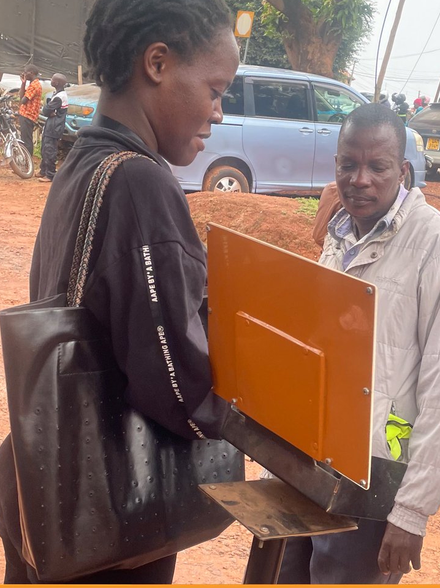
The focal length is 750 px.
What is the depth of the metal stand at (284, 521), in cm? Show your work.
Edge pixels: (201, 485), (356, 526)
Real size: about 23.1 cm
Apparent size = sqrt((356 - 201)^2 + (526 - 485)^2) = 160 px
Distance = focal length * real size / apparent size = 750 * 23.1 / 160 = 108.3 cm
